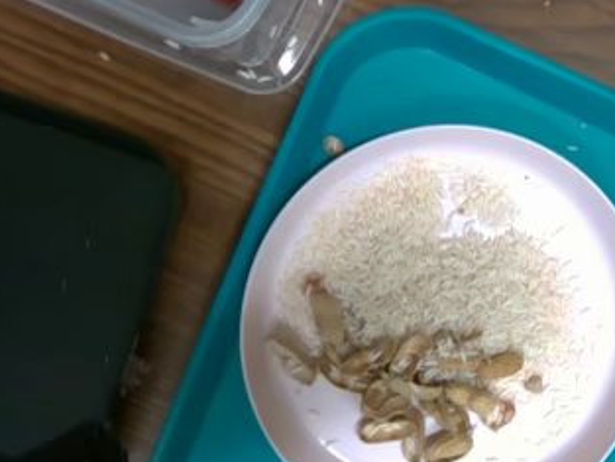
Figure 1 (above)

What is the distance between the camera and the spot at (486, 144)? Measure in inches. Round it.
11 inches.
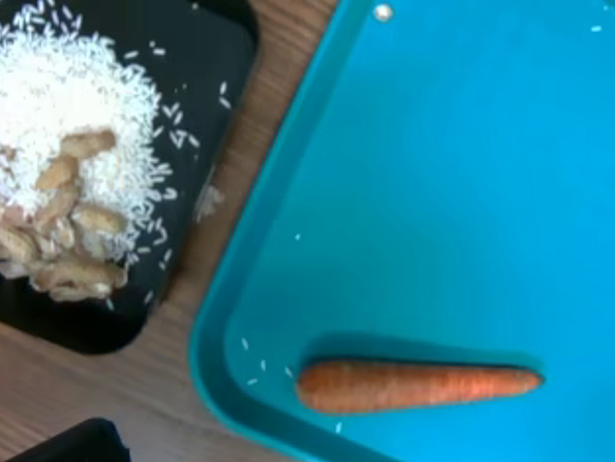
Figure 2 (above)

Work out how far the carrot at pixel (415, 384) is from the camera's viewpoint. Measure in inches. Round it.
13 inches.
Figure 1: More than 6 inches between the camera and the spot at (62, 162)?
Yes.
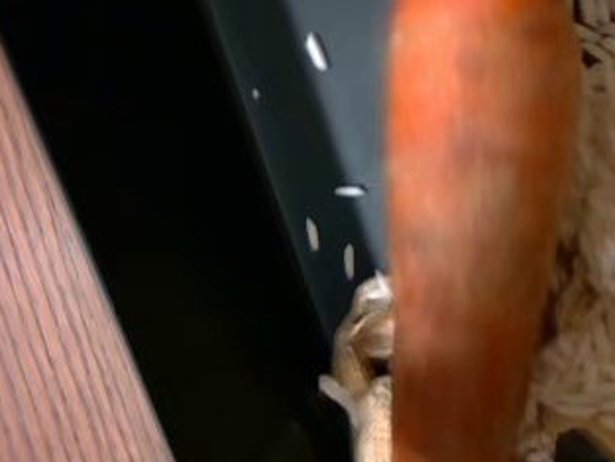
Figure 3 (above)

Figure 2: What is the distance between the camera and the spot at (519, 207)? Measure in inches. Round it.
13 inches.
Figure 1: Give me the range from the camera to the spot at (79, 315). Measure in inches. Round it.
12 inches.
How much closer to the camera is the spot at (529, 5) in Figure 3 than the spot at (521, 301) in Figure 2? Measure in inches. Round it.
10 inches.
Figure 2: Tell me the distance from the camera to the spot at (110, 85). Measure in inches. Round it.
14 inches.
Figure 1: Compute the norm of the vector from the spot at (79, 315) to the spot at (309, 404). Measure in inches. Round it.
4 inches.
